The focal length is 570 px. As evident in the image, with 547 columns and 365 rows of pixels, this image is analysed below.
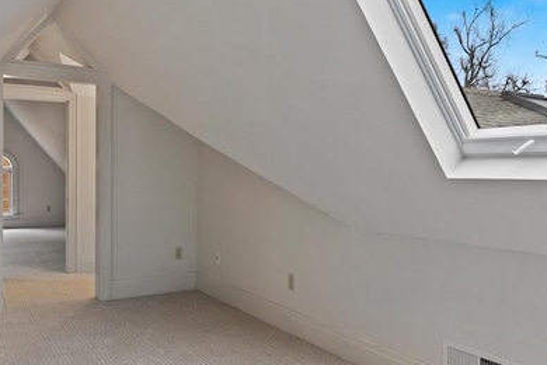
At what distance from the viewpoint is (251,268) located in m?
4.26

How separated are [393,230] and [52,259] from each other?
4847 millimetres

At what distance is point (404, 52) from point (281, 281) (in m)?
2.23

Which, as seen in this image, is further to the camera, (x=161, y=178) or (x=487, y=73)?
(x=161, y=178)

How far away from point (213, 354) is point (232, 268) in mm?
1195

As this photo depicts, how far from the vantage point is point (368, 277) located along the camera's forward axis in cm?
319

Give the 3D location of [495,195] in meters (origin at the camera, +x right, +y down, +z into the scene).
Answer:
(0.85, 0.05, 2.19)

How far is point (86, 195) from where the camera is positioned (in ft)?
18.6

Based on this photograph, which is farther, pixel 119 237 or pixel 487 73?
pixel 119 237

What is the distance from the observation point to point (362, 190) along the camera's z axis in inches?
110

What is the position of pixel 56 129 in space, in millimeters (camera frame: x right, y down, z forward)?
(-3159, -767, 8139)

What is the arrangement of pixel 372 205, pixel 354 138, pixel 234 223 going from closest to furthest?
pixel 354 138 → pixel 372 205 → pixel 234 223

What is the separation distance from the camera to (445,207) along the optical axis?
8.11 feet

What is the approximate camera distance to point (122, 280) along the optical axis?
4663mm

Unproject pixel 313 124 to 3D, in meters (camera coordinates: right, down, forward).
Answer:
(0.18, -0.26, 2.54)

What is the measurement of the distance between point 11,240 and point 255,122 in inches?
248

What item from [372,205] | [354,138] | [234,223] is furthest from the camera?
[234,223]

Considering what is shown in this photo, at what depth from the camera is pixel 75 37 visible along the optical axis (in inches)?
164

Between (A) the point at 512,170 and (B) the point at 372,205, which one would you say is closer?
(A) the point at 512,170

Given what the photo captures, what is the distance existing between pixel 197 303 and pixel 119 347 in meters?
1.11

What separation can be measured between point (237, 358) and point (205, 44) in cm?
181

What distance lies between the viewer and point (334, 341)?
11.2 ft

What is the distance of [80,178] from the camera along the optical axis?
564cm
